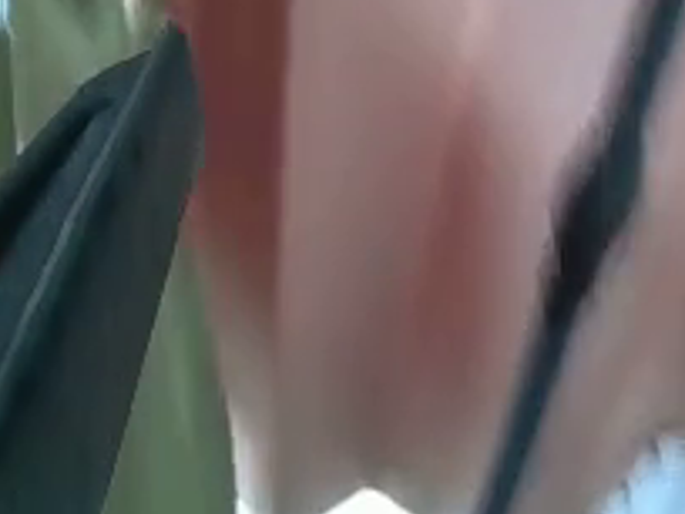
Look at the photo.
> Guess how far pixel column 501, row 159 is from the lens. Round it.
~30 inches
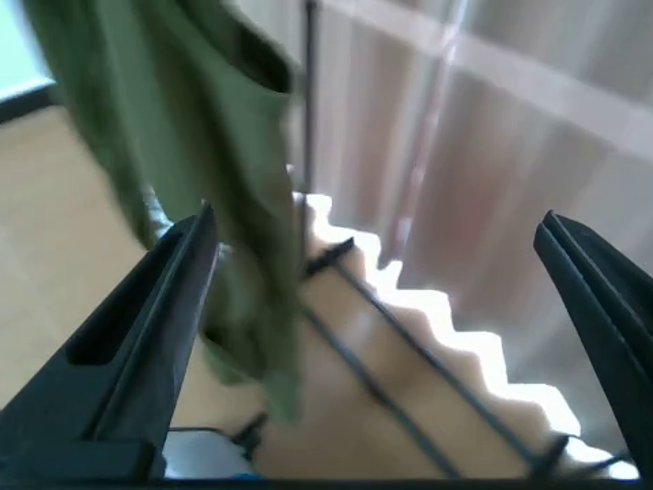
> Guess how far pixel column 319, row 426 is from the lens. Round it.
~39 inches
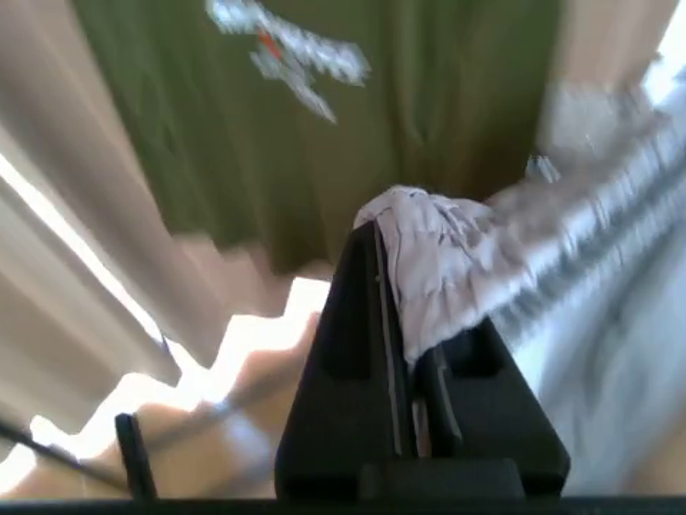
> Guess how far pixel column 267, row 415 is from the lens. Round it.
~39 inches
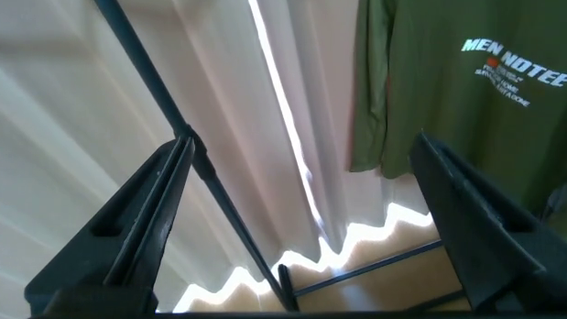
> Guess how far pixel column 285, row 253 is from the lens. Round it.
~44 inches
